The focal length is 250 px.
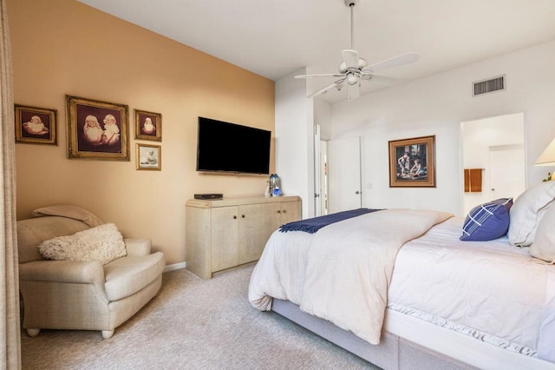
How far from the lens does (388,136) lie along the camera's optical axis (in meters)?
4.66

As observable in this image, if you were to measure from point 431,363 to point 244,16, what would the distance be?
327 centimetres

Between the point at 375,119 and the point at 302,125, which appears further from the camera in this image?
the point at 375,119

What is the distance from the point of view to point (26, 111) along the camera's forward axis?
224 cm

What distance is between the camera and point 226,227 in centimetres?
304

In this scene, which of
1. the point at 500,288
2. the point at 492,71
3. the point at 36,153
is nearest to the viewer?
the point at 500,288

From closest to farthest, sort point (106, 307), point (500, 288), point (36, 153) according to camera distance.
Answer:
point (500, 288), point (106, 307), point (36, 153)

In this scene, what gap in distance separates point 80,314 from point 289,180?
3.05 meters

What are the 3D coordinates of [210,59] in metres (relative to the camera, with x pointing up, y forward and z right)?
(1.80, 3.55, -0.97)

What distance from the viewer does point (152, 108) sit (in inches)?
119

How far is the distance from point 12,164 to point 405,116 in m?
4.98

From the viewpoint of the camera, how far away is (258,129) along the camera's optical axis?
3.93 meters

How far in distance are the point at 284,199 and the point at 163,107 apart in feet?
6.66

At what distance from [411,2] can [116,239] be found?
144 inches

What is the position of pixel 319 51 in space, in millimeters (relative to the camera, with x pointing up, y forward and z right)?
(1834, 3408, 579)

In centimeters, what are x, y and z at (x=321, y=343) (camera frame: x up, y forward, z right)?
(-111, 173, 31)

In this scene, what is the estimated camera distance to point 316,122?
16.9ft

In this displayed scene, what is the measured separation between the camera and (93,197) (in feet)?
8.53

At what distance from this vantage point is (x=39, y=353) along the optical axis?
5.35ft

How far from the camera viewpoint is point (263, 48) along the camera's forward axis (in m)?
3.32

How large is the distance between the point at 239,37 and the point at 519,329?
3510mm

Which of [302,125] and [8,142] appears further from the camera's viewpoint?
[302,125]

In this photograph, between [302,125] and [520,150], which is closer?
[302,125]
